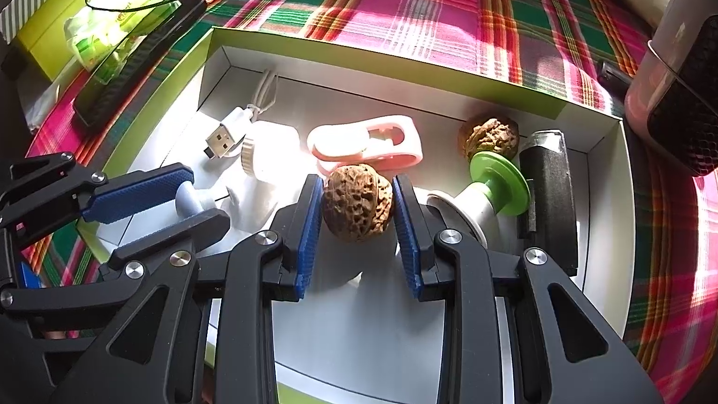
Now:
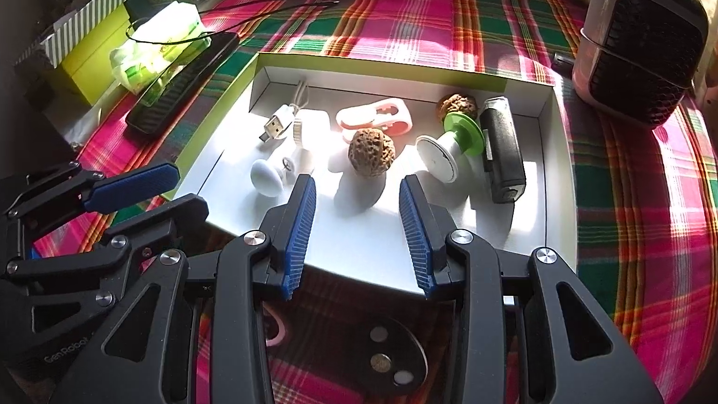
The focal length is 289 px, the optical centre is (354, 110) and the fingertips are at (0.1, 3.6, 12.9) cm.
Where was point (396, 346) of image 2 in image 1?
out of view
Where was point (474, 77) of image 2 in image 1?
[514, 91]
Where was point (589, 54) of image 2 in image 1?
[653, 78]
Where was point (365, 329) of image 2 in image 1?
out of view
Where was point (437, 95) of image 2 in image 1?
[462, 111]
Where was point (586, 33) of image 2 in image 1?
[658, 53]
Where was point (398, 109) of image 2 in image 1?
[404, 134]
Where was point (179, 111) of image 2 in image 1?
[126, 96]
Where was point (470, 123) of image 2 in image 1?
[512, 172]
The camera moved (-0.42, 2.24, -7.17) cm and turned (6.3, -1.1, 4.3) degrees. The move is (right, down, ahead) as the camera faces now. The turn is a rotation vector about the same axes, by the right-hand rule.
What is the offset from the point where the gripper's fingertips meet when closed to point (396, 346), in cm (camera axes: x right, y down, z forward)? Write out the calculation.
Same point in image 1: out of view, so can't triangulate
Depth by eye: about 9.7 cm
Right of the camera: about 1.9 cm
Down from the camera: about 10.7 cm
Offset = (right, down, depth) - fingertips = (1.9, 10.7, 9.7) - (0.1, 3.6, 12.9) = (1.8, 7.1, -3.2) cm
Between the fingers? no
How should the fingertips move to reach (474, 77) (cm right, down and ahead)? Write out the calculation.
Same point in image 1: (514, 91)
Lens distortion: too large to triangulate
Depth by eye: about 18.8 cm
Right of the camera: about 8.4 cm
Down from the camera: about -2.3 cm
Offset = (right, down, depth) - fingertips = (8.4, -2.3, 18.8) - (0.1, 3.6, 12.9) = (8.3, -5.9, 5.9) cm
Between the fingers? no
